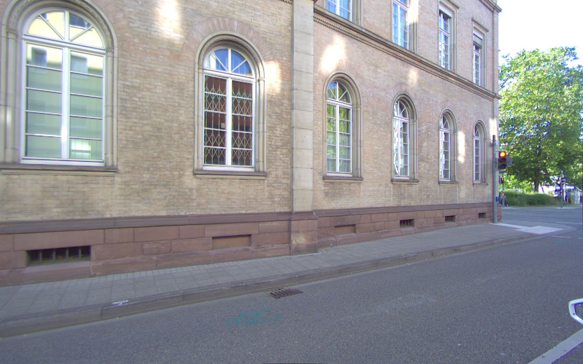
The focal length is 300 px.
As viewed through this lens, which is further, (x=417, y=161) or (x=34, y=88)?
(x=417, y=161)

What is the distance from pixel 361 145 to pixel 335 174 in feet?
4.43

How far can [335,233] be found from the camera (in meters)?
8.03

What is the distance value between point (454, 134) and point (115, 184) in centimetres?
1230

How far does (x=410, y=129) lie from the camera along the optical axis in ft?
34.7

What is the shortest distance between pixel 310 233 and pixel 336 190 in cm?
173

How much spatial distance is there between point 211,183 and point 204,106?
1.62 meters

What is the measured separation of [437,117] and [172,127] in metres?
9.90

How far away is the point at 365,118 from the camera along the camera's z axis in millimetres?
8977

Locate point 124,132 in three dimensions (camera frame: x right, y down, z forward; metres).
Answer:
(-3.04, -0.89, 5.37)

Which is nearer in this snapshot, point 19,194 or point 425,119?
point 19,194

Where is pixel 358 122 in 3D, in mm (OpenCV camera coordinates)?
(1890, -1742, 8739)

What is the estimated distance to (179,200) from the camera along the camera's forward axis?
230 inches

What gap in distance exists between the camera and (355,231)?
28.0ft

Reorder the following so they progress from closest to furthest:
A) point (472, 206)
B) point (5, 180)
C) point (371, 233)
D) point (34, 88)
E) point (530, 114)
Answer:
point (5, 180) < point (34, 88) < point (371, 233) < point (472, 206) < point (530, 114)

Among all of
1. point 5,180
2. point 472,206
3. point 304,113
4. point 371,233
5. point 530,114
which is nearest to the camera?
point 5,180

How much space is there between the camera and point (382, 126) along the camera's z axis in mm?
9425

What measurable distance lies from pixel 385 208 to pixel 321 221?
2.70m

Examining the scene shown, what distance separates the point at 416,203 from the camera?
1063cm

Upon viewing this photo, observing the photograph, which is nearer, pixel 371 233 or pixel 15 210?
pixel 15 210

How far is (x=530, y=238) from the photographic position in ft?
32.0

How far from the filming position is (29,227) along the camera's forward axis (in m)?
4.68

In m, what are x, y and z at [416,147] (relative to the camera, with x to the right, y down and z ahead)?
(4.37, -1.27, 10.66)
